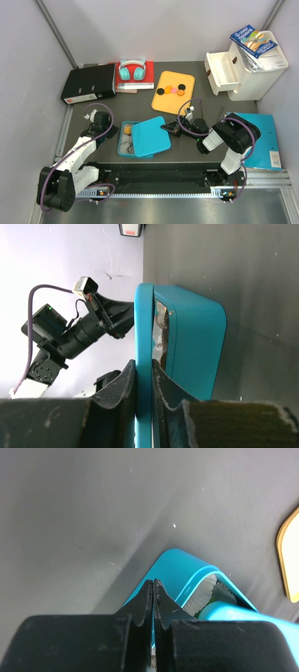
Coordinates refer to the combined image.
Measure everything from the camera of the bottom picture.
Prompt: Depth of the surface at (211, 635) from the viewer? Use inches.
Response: About 1.3 in from the camera.

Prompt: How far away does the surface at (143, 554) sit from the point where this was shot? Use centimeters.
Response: 17.9 cm or so.

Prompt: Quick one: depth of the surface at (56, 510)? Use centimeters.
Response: Roughly 13.1 cm from the viewpoint.

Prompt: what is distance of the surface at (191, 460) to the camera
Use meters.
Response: It's 0.170 m away.

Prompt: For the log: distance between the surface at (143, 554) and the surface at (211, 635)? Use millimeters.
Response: About 150 mm.

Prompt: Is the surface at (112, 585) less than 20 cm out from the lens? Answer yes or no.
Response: yes

